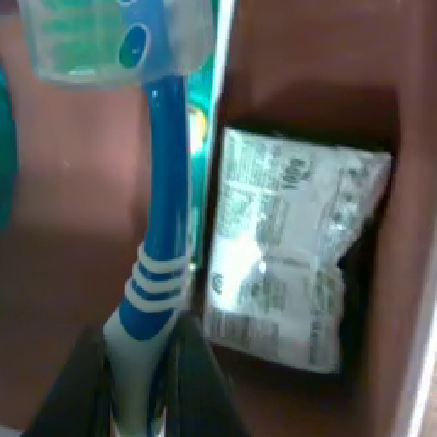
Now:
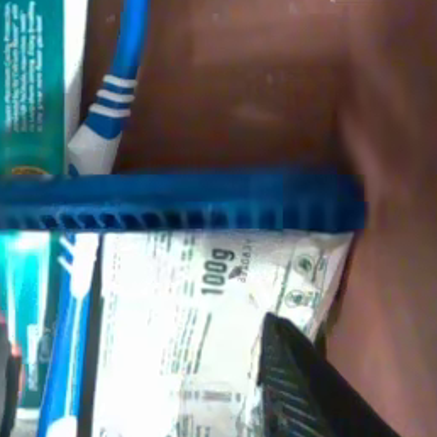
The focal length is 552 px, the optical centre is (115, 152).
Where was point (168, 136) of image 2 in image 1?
[274, 93]
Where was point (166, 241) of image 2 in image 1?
[262, 153]
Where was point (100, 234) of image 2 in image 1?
[221, 147]
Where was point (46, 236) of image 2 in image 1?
[188, 149]
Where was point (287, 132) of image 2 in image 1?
[360, 93]
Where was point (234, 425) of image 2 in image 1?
[303, 284]
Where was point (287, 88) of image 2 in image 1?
[361, 62]
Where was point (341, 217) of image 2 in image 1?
[377, 142]
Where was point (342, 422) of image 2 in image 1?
on the gripper
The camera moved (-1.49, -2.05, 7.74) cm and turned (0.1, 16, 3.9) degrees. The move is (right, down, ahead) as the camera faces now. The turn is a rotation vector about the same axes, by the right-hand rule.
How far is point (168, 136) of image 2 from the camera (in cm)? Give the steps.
Same point in image 1: (274, 93)
Lens distortion: small
With the camera's turn undone = (274, 93) rotated by (-0.1, -16, -3.9) degrees = (112, 91)
Shift in x = 112 - 168 = -56 px
Pixels from centre = 112 - 115 = -3 px
Depth = (focal length · move right - pixels from centre · move ahead) / shift = (552 · (-1.49) - (-3) · 7.74) / (-56) = (-822.48 - (-23.22)) / (-56) = -799.26 / (-56) = 14.3 cm
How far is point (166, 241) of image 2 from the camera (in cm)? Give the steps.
Same point in image 1: (262, 153)
Lens distortion: small
With the camera's turn undone = (262, 153) rotated by (-0.1, -16, -3.9) degrees = (104, 149)
Shift in y = 149 - 241 = -92 px
Pixels from centre = 149 - 152 = -3 px
Depth = (focal length · move down - pixels from centre · move ahead) / shift = (552 · (-2.05) - (-3) · 7.74) / (-92) = (-1131.6 - (-23.22)) / (-92) = -1108.38 / (-92) = 12.0 cm
